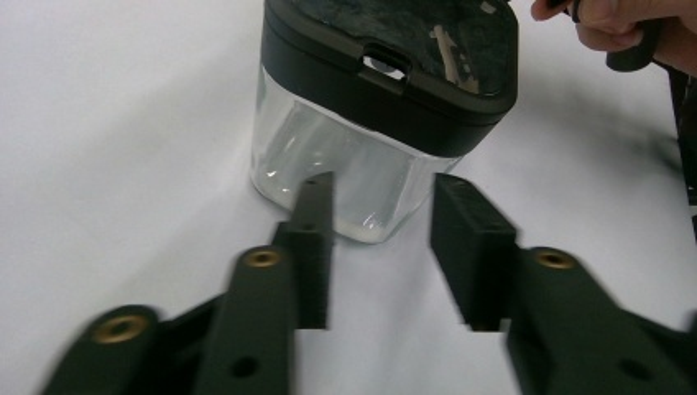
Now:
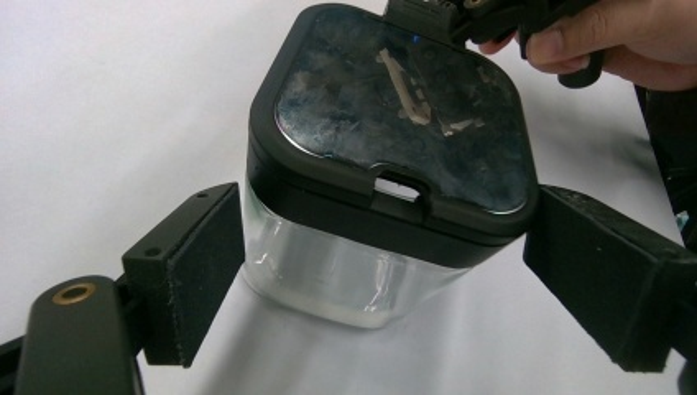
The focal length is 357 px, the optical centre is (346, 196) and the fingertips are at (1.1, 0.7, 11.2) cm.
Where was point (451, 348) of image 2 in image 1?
[435, 275]
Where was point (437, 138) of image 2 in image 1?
[428, 34]
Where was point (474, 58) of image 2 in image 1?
out of view
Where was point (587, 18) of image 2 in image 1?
out of view
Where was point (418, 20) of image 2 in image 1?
out of view
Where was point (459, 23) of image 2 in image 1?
out of view
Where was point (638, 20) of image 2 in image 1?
out of view
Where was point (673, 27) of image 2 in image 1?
out of view
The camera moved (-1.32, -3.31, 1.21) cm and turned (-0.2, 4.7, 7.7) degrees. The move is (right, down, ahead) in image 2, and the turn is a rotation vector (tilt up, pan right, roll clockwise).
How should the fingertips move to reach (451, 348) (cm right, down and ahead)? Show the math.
In image 1: (435, 275)
Lens distortion: small
With the camera's turn undone = (435, 275) rotated by (0.2, -4.7, -7.7) degrees = (414, 262)
Disparity in y = 262 − 348 = -86 px
Pixels from centre = 262 − 196 = 66 px
Depth = (focal length × move down − pixels from centre × move ahead) ÷ disparity = (357 × (-3.31) − 66 × 1.21) ÷ (-86) = (-1181.67 − 79.86) ÷ (-86) = -1261.53 ÷ (-86) = 14.7 cm
Right of the camera = (x − centre x) × depth ÷ focal length = (451 − 346) × 14.7 ÷ 357 = 4.3 cm
Down from the camera = (y − centre y) × depth ÷ focal length = (348 − 196) × 14.7 ÷ 357 = 6.3 cm
From the fingertips = (right, down, depth) − fingertips = (4.3, 6.3, 14.7) − (1.1, 0.7, 11.2) = (3.2, 5.6, 3.5) cm
If I closed now, would that point be between the fingertips? no
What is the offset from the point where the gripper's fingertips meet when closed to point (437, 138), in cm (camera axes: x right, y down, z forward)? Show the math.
In image 1: (428, 34)
Lens distortion: small
With the camera's turn undone = (428, 34) rotated by (0.2, -4.7, -7.7) degrees = (376, 27)
Disparity in y = 27 − 138 = -111 px
Pixels from centre = 27 − 196 = -169 px
Depth = (focal length × move down − pixels from centre × move ahead) ÷ disparity = (357 × (-3.31) − (-169) × 1.21) ÷ (-111) = (-1181.67 − (-204.49)) ÷ (-111) = -977.18 ÷ (-111) = 8.8 cm
Right of the camera = (x − centre x) × depth ÷ focal length = (437 − 346) × 8.8 ÷ 357 = 2.2 cm
Down from the camera = (y − centre y) × depth ÷ focal length = (138 − 196) × 8.8 ÷ 357 = -1.4 cm
From the fingertips = (right, down, depth) − fingertips = (2.2, -1.4, 8.8) − (1.1, 0.7, 11.2) = (1.1, -2.1, -2.4) cm
If I closed now, would that point be between the fingertips? no
